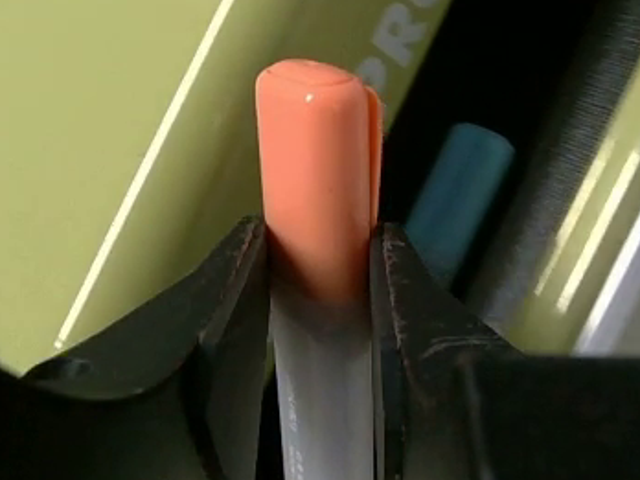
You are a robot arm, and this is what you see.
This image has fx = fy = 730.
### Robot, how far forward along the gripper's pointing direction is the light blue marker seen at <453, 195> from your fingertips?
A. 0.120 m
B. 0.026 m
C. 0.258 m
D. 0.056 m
D

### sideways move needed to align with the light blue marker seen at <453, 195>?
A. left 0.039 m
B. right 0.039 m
B

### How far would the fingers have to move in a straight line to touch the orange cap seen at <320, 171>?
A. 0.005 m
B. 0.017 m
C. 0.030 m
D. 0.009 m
C

